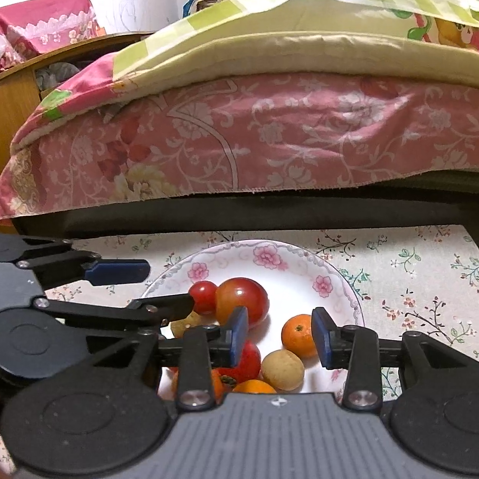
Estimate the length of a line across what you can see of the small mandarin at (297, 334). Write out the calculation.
Real size ≈ 3.0 cm
Edge pixels: (294, 316), (301, 359)
Size in the image = √((301 - 294)² + (359 - 316)²) = 44 px
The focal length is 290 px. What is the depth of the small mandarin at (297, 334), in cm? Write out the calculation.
Distance from the camera = focal length · real size / size in the image = 290 · 3.0 / 44 = 19.8 cm
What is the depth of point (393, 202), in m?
0.258
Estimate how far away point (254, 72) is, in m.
0.234
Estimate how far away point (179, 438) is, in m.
0.043
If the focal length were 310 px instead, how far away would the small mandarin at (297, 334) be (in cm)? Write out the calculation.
Distance from the camera = focal length · real size / size in the image = 310 · 3.0 / 44 = 21.1 cm
